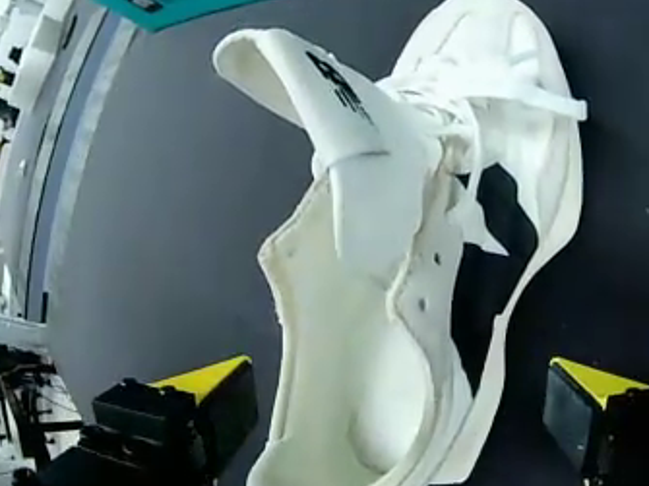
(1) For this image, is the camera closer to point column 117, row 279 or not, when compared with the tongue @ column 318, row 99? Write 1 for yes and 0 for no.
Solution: 0
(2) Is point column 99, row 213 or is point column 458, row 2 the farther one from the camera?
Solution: point column 99, row 213
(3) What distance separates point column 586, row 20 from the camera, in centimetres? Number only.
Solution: 18.4
